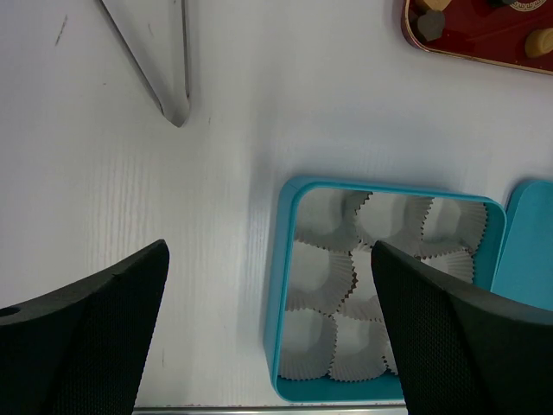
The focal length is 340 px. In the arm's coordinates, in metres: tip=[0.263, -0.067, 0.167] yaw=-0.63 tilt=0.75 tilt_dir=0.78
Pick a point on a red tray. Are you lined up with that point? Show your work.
Red tray: pixel (486, 34)
Where the gripper would land if lowered vertically: (245, 206)
Offset right in the image ≈ 0.218 m
Offset up in the image ≈ 0.155 m
Image right, in the arm's axes = (cos(yaw), sin(yaw)) = (cos(-0.63), sin(-0.63)) = (0.808, -0.589)
Image up, in the arm's axes = (-sin(yaw), cos(yaw)) = (0.589, 0.808)
Move = offset right × image right + offset up × image up = 0.218 × (0.808, -0.589) + 0.155 × (0.589, 0.808) = (0.267, -0.003) m
New position = tip + move = (0.263, -0.067) + (0.267, -0.003) = (0.530, -0.070) m
Distance to move = √(0.267² + (-0.003)²) = 0.267 m
Lined up (within 0.02 m)? 0.267 ≥ 0.02, so no
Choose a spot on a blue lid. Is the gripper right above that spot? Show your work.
Blue lid: pixel (523, 280)
Where the gripper would land if lowered vertically: (245, 206)
Offset right in the image ≈ 0.297 m
Offset up in the image ≈ -0.084 m
Image right, in the arm's axes = (cos(yaw), sin(yaw)) = (cos(-0.63), sin(-0.63)) = (0.808, -0.589)
Image up, in the arm's axes = (-sin(yaw), cos(yaw)) = (0.589, 0.808)
Move = offset right × image right + offset up × image up = 0.297 × (0.808, -0.589) + (-0.084) × (0.589, 0.808) = (0.191, -0.243) m
New position = tip + move = (0.263, -0.067) + (0.191, -0.243) = (0.454, -0.310) m
Distance to move = √(0.191² + (-0.243)²) = 0.309 m
Lined up (within 0.02 m)? 0.309 ≥ 0.02, so no
